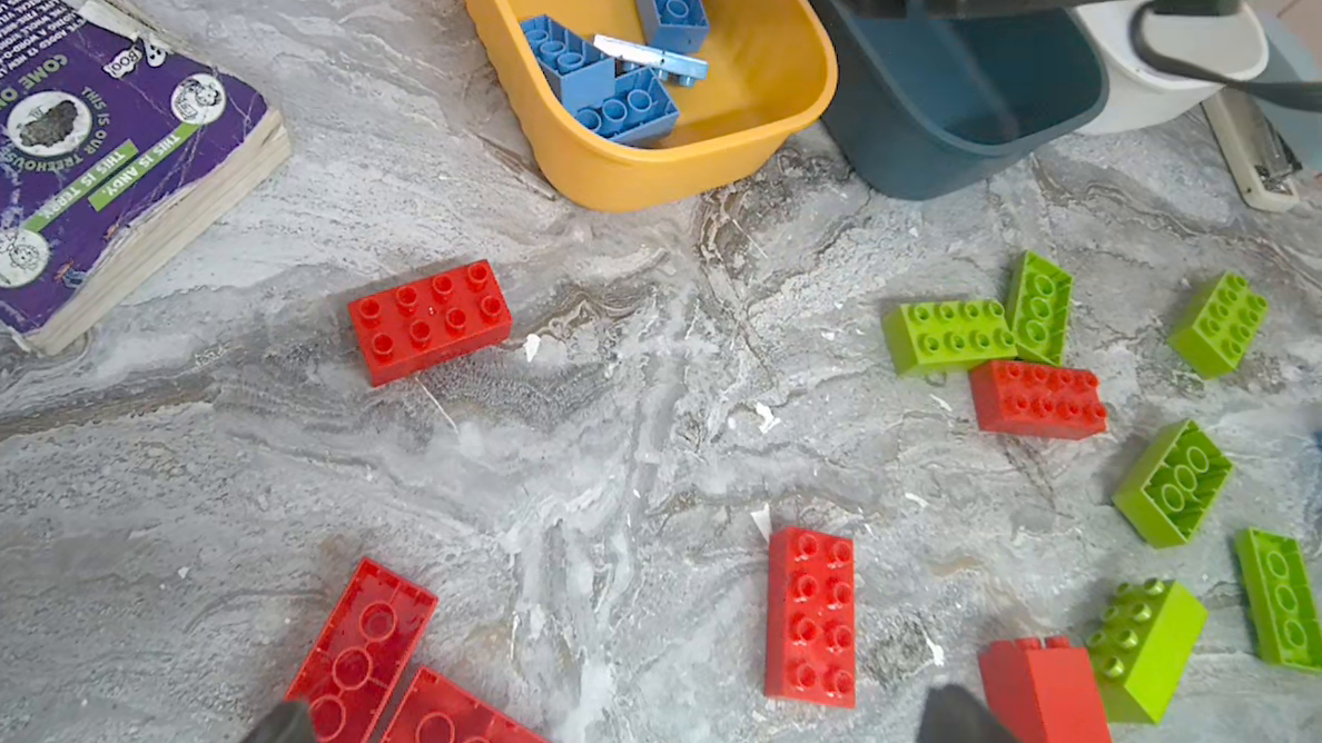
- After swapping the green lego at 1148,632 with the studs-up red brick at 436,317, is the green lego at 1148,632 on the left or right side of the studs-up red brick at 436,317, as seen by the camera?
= left
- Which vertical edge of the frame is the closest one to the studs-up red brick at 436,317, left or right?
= left
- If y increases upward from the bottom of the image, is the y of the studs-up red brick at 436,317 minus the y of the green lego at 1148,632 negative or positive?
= positive
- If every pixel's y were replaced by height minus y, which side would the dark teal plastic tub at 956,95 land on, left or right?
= right
